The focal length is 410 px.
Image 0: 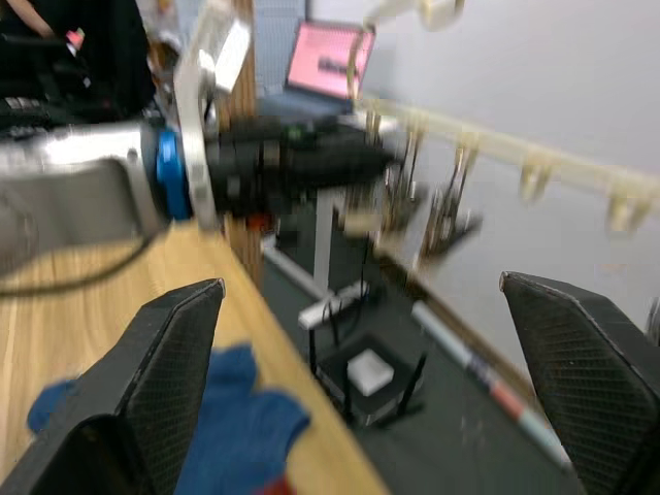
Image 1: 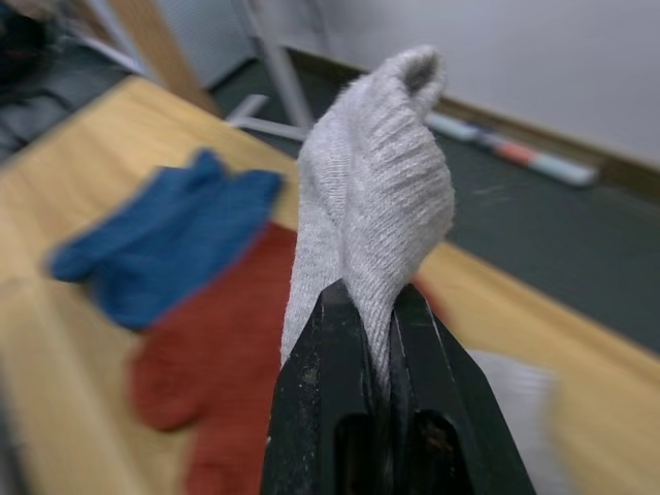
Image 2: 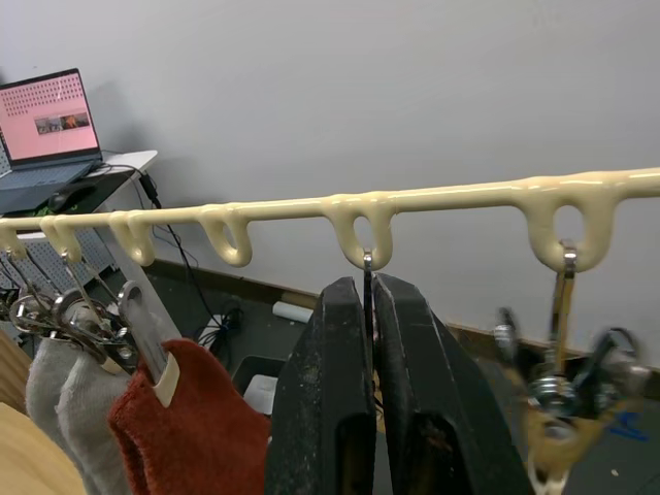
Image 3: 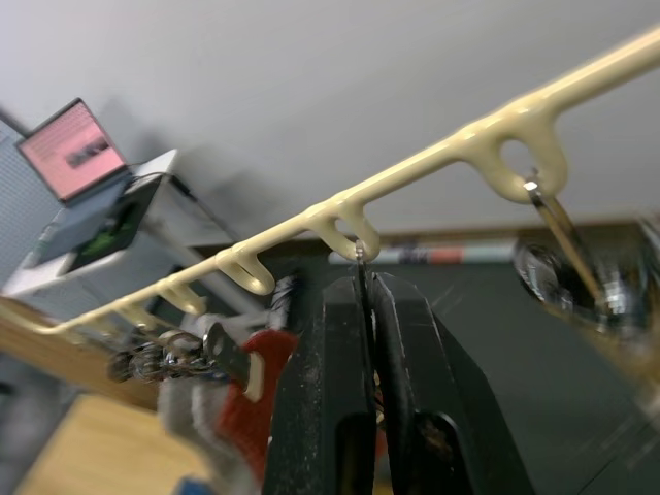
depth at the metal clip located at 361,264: 99 millimetres
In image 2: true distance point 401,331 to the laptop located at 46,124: 1269 millimetres
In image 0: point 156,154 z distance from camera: 197 millimetres
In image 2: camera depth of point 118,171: 962 millimetres
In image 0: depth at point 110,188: 186 millimetres
